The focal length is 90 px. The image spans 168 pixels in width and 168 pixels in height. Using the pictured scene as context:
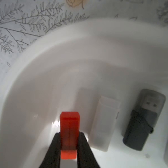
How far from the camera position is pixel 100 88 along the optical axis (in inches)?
3.99

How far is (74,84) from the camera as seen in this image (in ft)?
0.33

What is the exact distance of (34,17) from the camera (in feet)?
0.31

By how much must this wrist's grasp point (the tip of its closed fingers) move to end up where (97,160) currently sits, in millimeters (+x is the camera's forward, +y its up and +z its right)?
(19, -33, 29)

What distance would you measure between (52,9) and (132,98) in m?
0.12

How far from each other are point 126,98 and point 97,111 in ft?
0.10

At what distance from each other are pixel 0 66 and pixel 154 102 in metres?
0.17

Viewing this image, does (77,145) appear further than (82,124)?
No

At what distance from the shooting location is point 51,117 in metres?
0.11

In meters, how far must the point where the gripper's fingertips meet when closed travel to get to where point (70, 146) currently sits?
0.009

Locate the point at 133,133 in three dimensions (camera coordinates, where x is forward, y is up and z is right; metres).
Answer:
(0.097, -0.043, 0.045)

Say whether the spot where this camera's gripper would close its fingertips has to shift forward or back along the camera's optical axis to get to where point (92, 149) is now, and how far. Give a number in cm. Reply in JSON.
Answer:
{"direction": "forward", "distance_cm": 1.8}

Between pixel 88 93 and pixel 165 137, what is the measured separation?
0.09 meters

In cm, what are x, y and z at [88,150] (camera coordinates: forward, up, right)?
(7.1, -4.6, 0.3)

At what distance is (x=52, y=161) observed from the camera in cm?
5.8

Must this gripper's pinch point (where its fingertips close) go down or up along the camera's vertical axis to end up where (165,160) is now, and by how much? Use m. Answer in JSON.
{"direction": "down", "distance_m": 0.022}

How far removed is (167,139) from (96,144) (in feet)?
0.22

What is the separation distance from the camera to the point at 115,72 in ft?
0.33

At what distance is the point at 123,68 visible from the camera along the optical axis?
99 mm

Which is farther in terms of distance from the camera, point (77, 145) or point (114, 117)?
point (114, 117)

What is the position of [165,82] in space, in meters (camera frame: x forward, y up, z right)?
(0.101, 0.001, 0.074)

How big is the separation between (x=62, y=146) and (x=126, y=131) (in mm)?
64

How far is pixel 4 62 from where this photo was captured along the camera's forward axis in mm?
102

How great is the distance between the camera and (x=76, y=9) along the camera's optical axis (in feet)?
0.31

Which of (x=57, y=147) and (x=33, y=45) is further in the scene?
(x=33, y=45)
